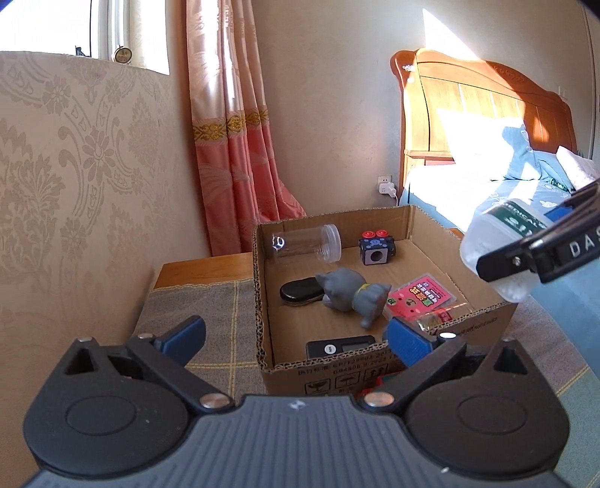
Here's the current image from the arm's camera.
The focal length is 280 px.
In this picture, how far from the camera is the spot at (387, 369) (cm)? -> 20.4
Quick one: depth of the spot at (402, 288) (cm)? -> 30.7
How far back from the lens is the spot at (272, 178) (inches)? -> 41.9
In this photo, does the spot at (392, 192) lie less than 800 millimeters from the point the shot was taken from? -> no
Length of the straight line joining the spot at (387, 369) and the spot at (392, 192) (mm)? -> 1355
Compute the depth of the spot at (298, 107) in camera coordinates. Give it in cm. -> 121.2
